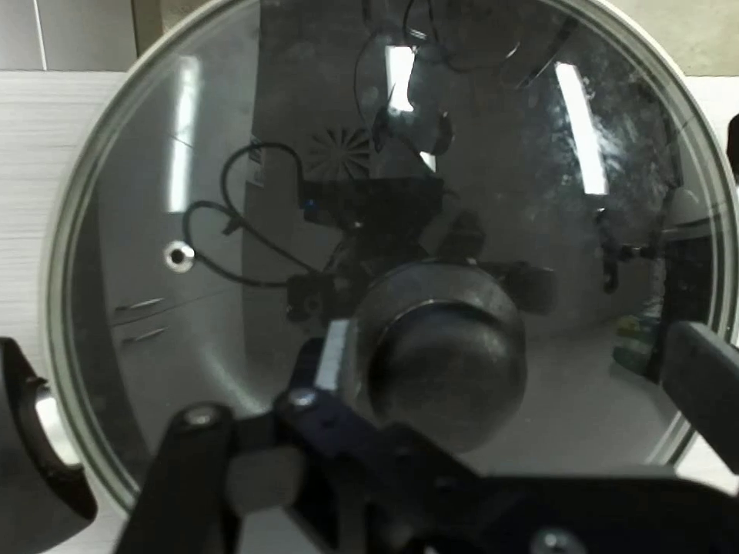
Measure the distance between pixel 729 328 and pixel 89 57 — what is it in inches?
36.72

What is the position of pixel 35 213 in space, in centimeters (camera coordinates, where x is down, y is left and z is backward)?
(-3.2, 16.8, -29.7)

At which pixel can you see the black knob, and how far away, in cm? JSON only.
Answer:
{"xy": [448, 369], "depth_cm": 15.1}

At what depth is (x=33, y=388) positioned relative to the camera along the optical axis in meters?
0.218

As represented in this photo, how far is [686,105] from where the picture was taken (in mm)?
185

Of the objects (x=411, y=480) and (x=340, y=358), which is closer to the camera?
(x=411, y=480)

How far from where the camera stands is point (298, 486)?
117 millimetres

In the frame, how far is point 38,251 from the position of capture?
0.301 m

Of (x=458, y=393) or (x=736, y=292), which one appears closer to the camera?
(x=458, y=393)

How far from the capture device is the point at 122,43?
1.033 metres

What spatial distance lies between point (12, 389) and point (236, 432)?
0.144 metres

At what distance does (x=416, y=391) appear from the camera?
0.152 metres

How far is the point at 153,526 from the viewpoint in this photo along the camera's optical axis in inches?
3.34

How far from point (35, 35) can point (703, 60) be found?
3.858 ft

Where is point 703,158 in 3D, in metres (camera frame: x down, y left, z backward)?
(-0.041, -0.116, -0.189)

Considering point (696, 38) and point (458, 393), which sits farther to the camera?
point (696, 38)

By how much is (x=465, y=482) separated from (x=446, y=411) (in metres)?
0.068

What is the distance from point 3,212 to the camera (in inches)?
11.66
